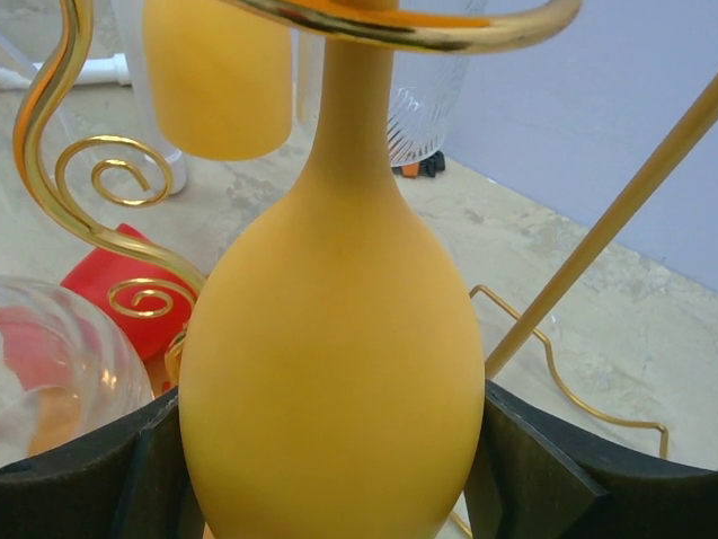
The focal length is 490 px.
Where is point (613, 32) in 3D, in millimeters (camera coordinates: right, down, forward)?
(216, -202, 422)

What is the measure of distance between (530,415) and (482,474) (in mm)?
20

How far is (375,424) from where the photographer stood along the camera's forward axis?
8.1 centimetres

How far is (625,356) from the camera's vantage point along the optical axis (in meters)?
0.45

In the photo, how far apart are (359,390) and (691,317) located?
0.52 meters

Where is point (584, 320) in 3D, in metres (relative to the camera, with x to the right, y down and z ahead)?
(0.211, 0.048, 0.463)

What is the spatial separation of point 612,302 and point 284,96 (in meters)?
0.38

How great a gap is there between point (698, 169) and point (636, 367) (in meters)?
0.19

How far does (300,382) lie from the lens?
8.0cm

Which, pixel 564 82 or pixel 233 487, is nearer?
pixel 233 487

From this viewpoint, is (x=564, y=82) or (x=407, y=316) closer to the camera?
(x=407, y=316)

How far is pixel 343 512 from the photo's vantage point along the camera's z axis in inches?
3.27

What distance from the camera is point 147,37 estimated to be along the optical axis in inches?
9.46

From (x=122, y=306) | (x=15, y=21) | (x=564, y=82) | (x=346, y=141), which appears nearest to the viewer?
(x=346, y=141)

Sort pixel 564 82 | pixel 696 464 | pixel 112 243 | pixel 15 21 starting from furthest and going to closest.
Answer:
pixel 15 21 > pixel 564 82 > pixel 696 464 > pixel 112 243

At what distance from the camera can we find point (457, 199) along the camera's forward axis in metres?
0.54

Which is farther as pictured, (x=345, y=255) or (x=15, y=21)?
(x=15, y=21)

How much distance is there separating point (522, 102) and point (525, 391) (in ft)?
0.94

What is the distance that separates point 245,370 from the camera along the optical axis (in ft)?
0.27

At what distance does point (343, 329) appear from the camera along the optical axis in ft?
0.26

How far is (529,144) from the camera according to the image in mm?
523

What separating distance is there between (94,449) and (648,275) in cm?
55.5

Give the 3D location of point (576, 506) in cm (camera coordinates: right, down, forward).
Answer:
(2.9, 3.2, 6.5)
